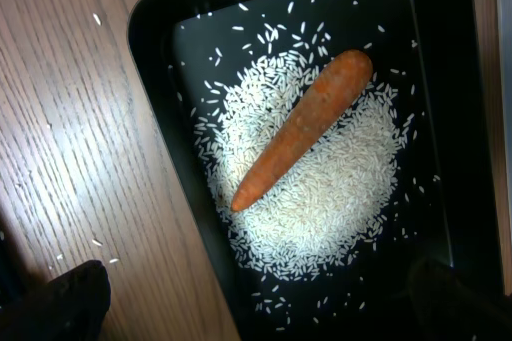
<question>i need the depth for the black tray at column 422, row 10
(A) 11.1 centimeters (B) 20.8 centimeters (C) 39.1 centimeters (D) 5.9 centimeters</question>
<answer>B</answer>
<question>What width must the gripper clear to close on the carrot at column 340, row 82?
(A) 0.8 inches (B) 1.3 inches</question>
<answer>A</answer>
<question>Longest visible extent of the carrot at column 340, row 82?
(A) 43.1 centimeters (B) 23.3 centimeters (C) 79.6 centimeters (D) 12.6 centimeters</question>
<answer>D</answer>
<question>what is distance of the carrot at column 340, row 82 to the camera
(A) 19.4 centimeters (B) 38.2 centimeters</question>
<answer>A</answer>
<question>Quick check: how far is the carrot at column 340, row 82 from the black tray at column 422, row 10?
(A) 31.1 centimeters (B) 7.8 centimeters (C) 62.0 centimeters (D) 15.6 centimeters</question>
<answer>B</answer>
